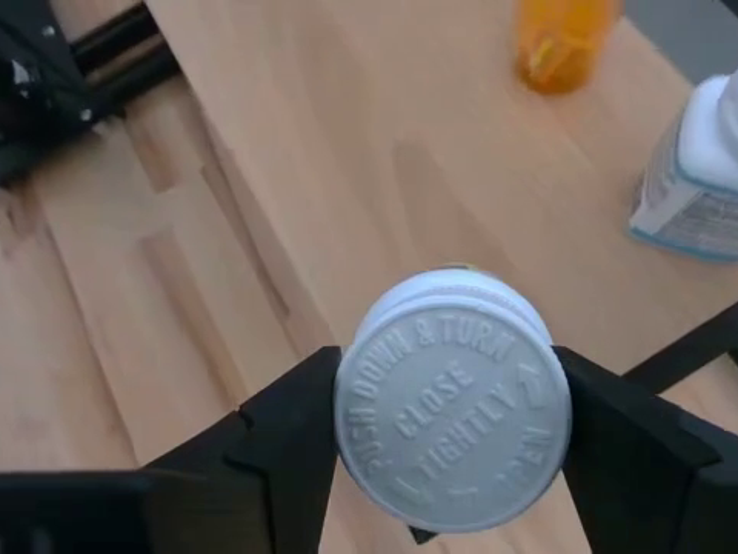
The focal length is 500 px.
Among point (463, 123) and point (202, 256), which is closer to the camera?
point (463, 123)

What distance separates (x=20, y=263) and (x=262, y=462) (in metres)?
0.47

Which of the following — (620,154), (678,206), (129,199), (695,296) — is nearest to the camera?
(678,206)

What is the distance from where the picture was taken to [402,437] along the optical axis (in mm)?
89

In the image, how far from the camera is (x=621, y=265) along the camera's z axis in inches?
7.89

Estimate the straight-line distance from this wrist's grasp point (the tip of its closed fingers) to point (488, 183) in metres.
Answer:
0.13

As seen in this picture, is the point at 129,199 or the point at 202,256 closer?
the point at 202,256

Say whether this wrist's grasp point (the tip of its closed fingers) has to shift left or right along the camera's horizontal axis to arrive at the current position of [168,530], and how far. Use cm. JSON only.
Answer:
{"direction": "left", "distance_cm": 3.4}

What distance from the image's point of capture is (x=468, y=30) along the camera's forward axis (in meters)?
0.25

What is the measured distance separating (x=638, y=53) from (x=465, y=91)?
82 millimetres

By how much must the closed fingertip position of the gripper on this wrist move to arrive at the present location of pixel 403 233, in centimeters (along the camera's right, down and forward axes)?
(-0.2, -3.8, 11.4)

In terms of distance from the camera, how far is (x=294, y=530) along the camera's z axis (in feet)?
0.24

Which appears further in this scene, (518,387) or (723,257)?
(723,257)

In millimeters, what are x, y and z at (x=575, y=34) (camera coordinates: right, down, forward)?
(82, -95, 193)

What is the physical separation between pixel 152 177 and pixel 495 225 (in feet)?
1.08

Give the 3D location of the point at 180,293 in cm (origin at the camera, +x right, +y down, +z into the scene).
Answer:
(-14.6, 1.3, 40.1)

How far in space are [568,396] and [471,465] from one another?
0.02 meters

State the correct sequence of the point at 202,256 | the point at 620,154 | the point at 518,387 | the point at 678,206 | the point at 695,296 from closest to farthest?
the point at 518,387, the point at 678,206, the point at 695,296, the point at 620,154, the point at 202,256

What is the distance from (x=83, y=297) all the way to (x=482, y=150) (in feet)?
1.14

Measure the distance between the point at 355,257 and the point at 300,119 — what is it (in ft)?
0.26

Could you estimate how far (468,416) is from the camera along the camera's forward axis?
0.285ft

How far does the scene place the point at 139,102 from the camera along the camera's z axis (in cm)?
46.3

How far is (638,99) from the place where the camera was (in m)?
0.22

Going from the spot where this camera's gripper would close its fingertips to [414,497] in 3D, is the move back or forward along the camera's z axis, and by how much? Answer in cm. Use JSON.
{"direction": "back", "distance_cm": 1.8}

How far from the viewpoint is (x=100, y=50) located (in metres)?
0.47

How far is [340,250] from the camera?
0.23 meters

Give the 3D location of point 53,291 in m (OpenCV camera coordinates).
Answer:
(-0.256, 0.012, 0.424)
